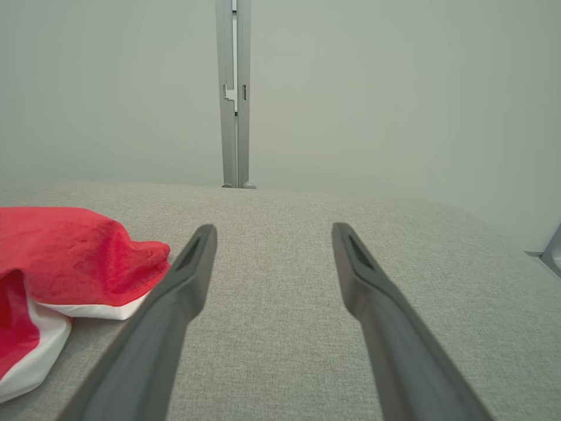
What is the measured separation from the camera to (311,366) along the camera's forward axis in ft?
0.708

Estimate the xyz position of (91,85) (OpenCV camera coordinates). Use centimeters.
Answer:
(-45.4, -30.1, 65.3)

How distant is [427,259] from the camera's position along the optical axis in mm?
345

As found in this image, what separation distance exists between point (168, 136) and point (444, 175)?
72.1 cm

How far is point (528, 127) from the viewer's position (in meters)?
0.711

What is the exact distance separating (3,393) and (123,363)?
189 millimetres

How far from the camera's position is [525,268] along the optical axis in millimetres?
352

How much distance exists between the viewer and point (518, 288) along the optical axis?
1.042ft

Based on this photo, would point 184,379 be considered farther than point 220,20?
No

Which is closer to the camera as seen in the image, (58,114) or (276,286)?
(276,286)

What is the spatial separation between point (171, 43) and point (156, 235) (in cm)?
50.0

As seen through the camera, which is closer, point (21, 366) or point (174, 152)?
point (21, 366)

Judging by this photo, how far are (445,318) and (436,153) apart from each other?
57.5 cm

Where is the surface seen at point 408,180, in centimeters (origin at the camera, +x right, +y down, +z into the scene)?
(33.3, -7.9, 77.3)

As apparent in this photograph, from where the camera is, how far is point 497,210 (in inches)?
32.67

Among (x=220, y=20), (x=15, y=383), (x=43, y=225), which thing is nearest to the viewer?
(x=15, y=383)

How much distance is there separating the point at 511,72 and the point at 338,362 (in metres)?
0.758

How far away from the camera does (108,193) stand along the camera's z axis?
42.7 cm

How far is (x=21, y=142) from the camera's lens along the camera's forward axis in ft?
2.336

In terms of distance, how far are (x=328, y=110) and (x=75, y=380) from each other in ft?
2.197

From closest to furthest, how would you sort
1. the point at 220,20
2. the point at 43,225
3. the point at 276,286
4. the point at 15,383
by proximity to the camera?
the point at 15,383
the point at 43,225
the point at 276,286
the point at 220,20

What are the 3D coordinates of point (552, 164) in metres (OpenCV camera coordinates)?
(0.705, -0.121, 0.761)

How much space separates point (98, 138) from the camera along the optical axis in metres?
0.713
